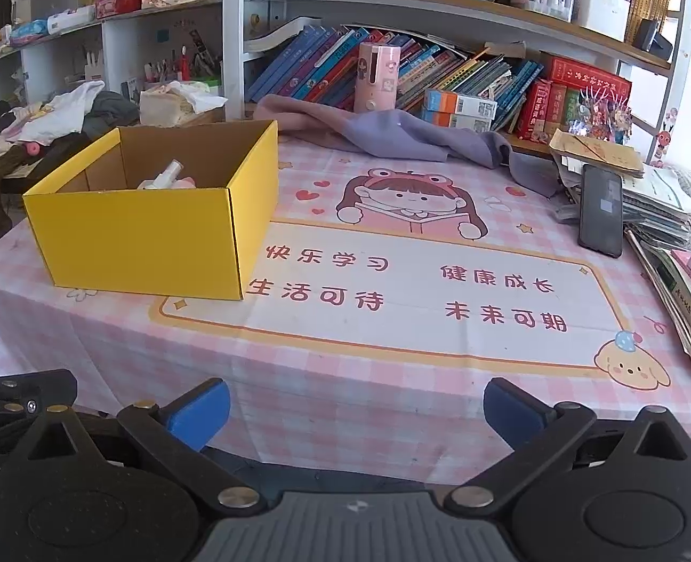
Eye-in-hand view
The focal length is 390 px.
- At which pixel can you see a phone, and how far away, in centimeters?
- x=602, y=210, 52.0 centimetres
- Assess if the surface at x=101, y=326 is at a larger distance from the camera than the surface at x=609, y=440. Yes or no?
- Yes
- Who's farther from the camera here, the surface at x=136, y=29 or the surface at x=105, y=259?
- The surface at x=136, y=29
